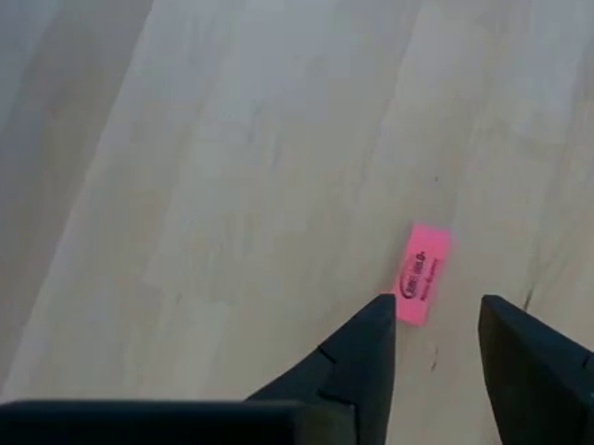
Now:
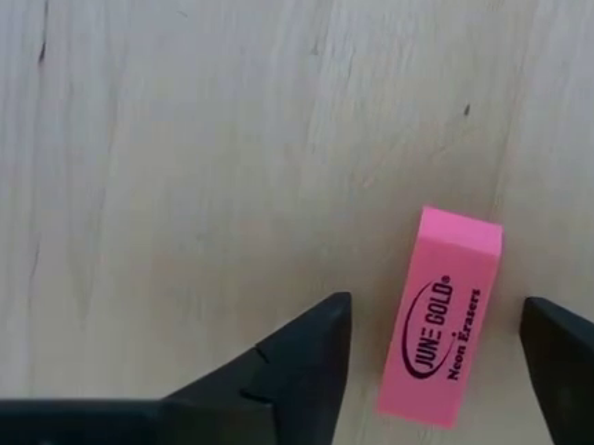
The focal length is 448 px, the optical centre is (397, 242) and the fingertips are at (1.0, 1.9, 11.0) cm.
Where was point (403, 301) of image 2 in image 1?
[402, 262]
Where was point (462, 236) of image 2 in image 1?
[431, 232]
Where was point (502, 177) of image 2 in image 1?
[452, 209]
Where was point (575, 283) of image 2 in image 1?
[482, 262]
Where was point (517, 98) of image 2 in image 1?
[458, 176]
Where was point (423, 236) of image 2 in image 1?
[413, 235]
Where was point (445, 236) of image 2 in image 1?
[423, 235]
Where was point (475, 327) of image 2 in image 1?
[434, 276]
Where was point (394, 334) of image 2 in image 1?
[397, 277]
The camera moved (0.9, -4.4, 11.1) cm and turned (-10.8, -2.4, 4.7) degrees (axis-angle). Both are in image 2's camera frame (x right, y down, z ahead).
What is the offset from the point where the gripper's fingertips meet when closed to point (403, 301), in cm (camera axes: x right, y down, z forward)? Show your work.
Match in image 1: (402, 262)
Lens distortion: small
With the camera's turn undone = (402, 262) rotated by (10.8, 2.4, -4.7) degrees = (419, 176)
Parallax in y = 176 - 301 = -125 px
Pixels from centre = 176 - 242 = -66 px
Depth = (focal length · move down - pixels from centre · move ahead) / parallax = (448 · (-4.4) - (-66) · 11.1) / (-125) = (-1971.2 - (-732.6)) / (-125) = -1238.6 / (-125) = 9.9 cm
Right of the camera = (x - centre x) · depth / focal length = (403 - 397) · 9.9 / 448 = 0.1 cm
Down from the camera = (y - centre y) · depth / focal length = (301 - 242) · 9.9 / 448 = 1.3 cm
From the fingertips = (right, down, depth) - fingertips = (0.1, 1.3, 9.9) - (1.0, 1.9, 11.0) = (-0.9, -0.6, -1.1) cm
If I closed now, would that point be between the fingertips? yes
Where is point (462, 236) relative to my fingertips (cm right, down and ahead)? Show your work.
Match in image 1: (431, 232)
Lens distortion: small
With the camera's turn undone = (431, 232) rotated by (10.8, 2.4, -4.7) degrees = (446, 142)
Parallax in y = 142 - 236 = -94 px
Pixels from centre = 142 - 242 = -100 px
Depth = (focal length · move down - pixels from centre · move ahead) / parallax = (448 · (-4.4) - (-100) · 11.1) / (-94) = (-1971.2 - (-1110)) / (-94) = -861.2 / (-94) = 9.2 cm
Right of the camera = (x - centre x) · depth / focal length = (462 - 397) · 9.2 / 448 = 1.3 cm
Down from the camera = (y - centre y) · depth / focal length = (236 - 242) · 9.2 / 448 = -0.1 cm
From the fingertips = (right, down, depth) - fingertips = (1.3, -0.1, 9.2) - (1.0, 1.9, 11.0) = (0.3, -2.0, -1.8) cm
If I closed now, would that point be between the fingertips? no
